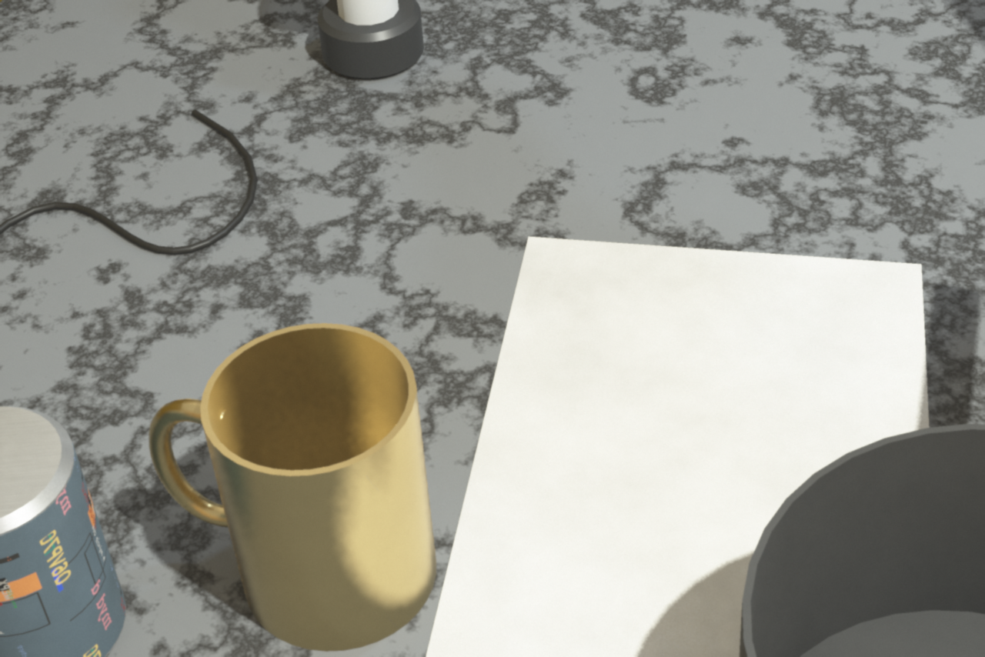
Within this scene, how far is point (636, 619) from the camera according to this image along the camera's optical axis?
0.685 m

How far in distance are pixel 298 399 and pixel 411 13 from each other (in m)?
0.398

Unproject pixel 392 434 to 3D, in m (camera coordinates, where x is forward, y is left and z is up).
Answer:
(0.619, 0.040, -0.042)

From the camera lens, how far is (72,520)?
0.630 metres

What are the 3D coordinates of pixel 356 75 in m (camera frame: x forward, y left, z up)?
(1.013, 0.089, 0.166)

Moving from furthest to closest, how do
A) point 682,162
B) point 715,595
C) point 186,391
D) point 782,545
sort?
1. point 682,162
2. point 186,391
3. point 715,595
4. point 782,545

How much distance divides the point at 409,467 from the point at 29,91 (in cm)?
52.3

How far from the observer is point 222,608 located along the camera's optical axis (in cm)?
70.2

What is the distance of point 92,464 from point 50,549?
6.04 inches

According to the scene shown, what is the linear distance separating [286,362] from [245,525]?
0.077 metres

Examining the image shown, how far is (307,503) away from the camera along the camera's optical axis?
0.615 meters

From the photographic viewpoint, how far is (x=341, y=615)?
2.183ft

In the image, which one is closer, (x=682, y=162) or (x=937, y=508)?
(x=937, y=508)

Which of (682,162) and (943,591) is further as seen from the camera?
(682,162)

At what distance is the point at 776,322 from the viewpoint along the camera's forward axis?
2.704ft

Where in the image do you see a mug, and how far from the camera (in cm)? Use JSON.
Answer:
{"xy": [323, 524], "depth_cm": 62.5}

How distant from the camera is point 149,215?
922mm

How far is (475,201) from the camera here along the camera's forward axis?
916 mm
